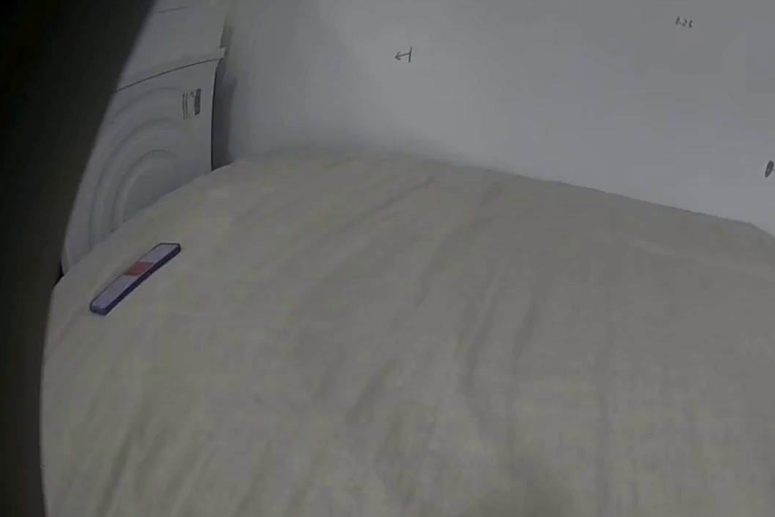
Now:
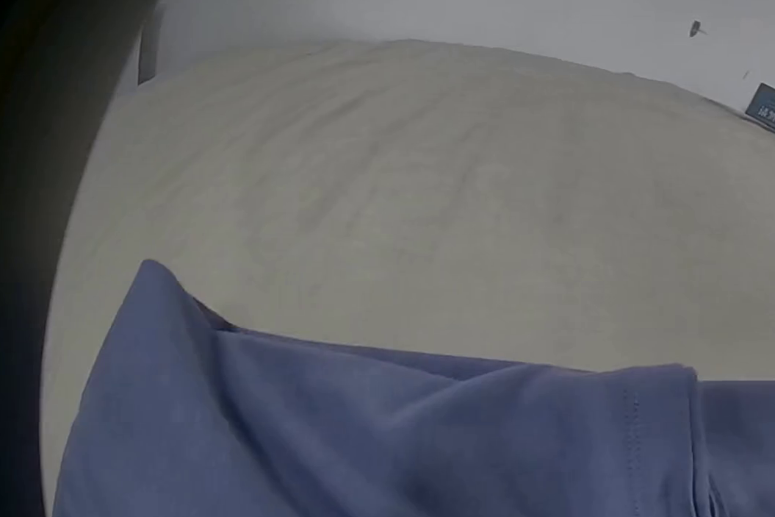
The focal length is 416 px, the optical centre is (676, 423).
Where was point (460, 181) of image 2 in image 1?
[697, 453]
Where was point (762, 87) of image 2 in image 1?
out of view
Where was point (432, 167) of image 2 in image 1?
[667, 434]
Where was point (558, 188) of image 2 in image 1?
[762, 449]
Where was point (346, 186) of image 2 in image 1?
[612, 464]
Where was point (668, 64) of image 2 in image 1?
[744, 204]
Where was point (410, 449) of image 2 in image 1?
out of view
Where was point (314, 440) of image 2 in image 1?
out of view
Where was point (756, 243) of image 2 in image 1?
out of view
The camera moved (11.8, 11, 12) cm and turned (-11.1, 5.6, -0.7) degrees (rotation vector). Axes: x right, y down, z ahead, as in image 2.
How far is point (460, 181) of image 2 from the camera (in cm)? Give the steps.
Same point in image 1: (697, 453)
Lens distortion: too large to triangulate
Depth by eye ≈ 20.6 cm
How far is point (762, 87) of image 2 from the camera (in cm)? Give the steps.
Same point in image 1: out of view, so can't triangulate
Depth by eye ≈ 84.6 cm
